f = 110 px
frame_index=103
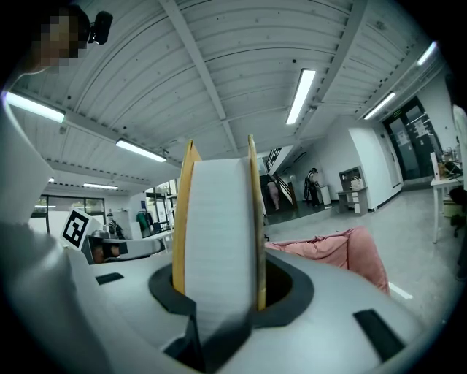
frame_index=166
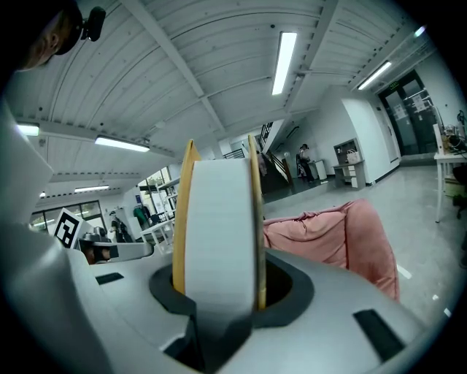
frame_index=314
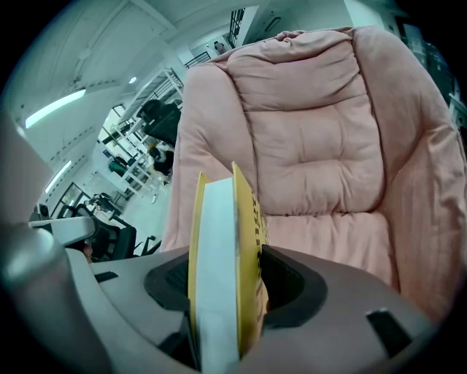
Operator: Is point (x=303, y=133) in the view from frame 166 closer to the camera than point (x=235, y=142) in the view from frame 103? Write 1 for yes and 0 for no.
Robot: 0
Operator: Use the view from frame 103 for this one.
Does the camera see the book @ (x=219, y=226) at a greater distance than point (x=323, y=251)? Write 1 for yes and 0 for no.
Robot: 0
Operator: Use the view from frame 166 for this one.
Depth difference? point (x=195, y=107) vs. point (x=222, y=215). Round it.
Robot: ~6 ft
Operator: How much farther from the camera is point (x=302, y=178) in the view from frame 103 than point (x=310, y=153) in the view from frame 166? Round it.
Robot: 3 ft
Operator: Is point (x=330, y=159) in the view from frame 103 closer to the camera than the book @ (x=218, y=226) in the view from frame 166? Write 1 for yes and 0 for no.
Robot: 0
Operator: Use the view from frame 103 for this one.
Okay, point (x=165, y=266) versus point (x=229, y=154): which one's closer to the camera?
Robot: point (x=165, y=266)
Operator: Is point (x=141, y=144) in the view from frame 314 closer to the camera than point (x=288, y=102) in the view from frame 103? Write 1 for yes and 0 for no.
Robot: 0
